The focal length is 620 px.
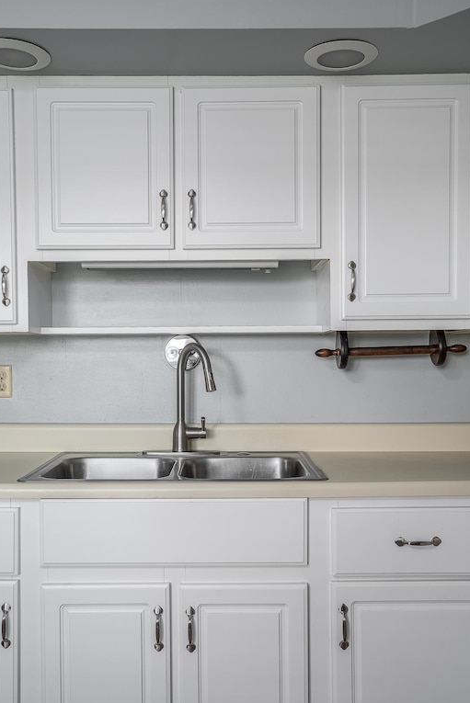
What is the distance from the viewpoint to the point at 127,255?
6.44 ft

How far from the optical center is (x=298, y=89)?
196 cm

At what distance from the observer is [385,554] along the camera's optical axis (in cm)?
163

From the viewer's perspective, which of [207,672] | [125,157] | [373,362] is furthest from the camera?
[373,362]

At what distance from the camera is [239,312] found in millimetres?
2275

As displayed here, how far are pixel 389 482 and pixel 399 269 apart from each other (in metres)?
0.69

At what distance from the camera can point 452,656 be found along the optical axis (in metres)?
1.62

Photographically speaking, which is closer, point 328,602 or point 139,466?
point 328,602

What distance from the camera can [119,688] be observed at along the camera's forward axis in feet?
5.24

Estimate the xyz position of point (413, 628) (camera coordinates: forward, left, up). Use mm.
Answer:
(1621, -472, -732)

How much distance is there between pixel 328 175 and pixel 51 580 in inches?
56.5

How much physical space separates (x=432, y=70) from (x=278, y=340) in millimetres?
986

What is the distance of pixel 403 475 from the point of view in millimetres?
1730

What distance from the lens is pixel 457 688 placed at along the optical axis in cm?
162

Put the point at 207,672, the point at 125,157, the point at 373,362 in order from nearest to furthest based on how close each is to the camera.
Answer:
the point at 207,672 → the point at 125,157 → the point at 373,362

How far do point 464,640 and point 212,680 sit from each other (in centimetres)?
67

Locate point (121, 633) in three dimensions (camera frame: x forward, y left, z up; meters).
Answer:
(1.60, 0.30, -0.75)

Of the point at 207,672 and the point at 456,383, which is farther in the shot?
the point at 456,383

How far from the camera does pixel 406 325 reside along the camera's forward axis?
78.3 inches

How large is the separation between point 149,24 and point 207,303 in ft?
3.00

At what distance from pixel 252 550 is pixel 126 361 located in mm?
925

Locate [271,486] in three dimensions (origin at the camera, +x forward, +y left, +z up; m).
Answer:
(1.63, -0.10, -0.36)

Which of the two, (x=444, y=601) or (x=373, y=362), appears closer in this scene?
(x=444, y=601)
